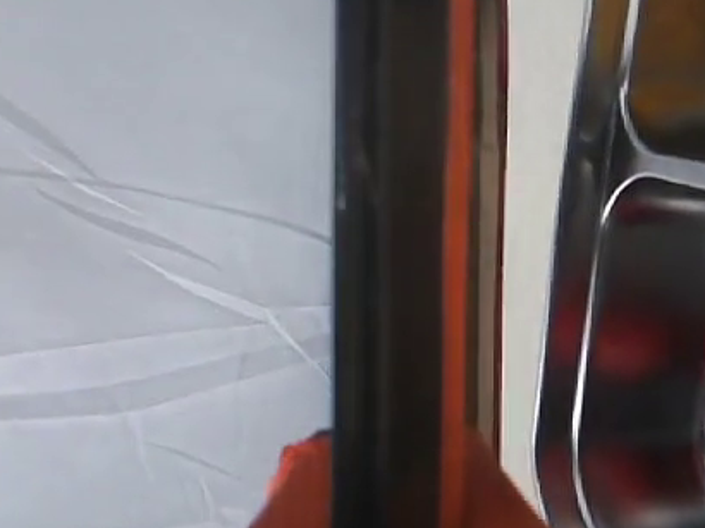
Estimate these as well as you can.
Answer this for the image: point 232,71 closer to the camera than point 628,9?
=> No
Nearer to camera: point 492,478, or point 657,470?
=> point 492,478
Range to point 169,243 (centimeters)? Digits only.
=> 60.5
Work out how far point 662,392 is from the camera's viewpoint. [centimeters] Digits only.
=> 28.3
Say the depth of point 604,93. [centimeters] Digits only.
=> 26.1
